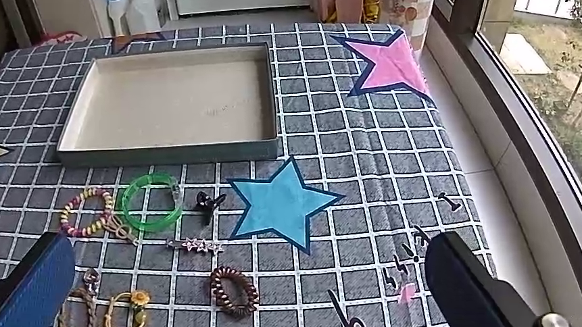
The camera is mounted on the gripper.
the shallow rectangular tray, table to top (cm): 3.5
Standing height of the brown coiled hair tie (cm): 1.7
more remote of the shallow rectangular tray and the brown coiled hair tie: shallow rectangular tray
